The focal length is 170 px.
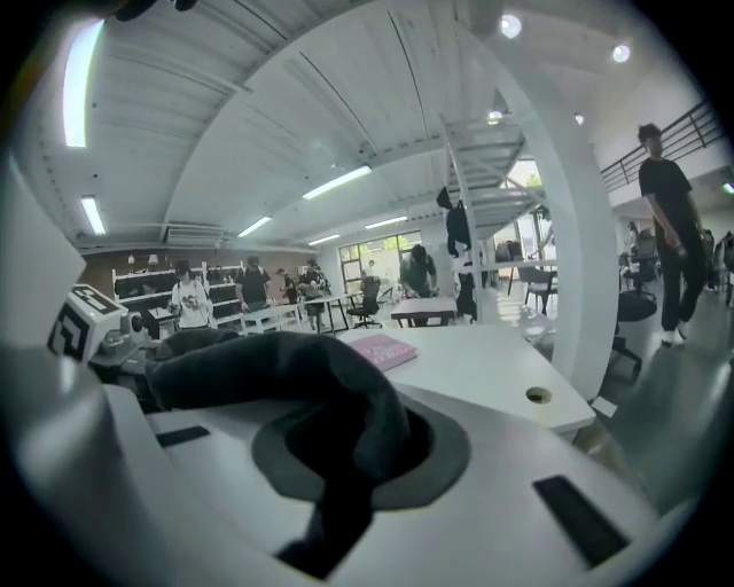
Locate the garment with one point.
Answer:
(265, 368)

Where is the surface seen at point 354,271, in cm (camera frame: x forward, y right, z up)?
(479.0, -43.5, 68.1)

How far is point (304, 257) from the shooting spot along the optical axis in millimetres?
4964

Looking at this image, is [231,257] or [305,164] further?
[231,257]

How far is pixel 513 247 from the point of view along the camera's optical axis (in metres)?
4.490

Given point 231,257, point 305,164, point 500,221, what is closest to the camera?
point 500,221

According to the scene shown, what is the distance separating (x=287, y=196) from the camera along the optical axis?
2.919 m

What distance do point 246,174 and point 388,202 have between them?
3.104 metres

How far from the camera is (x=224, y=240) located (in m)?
3.489

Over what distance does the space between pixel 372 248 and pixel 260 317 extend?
136.06 inches

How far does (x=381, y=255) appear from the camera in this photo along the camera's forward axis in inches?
187.40

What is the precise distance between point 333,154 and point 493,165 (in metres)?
2.067

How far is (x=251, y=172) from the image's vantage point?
6.430ft

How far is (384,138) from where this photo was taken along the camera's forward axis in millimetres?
1839

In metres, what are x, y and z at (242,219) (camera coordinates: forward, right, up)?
(3.321, -2.994, 1.780)

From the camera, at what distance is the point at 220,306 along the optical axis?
11.241 feet

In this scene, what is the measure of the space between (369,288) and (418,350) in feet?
9.514

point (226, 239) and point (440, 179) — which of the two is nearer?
point (440, 179)
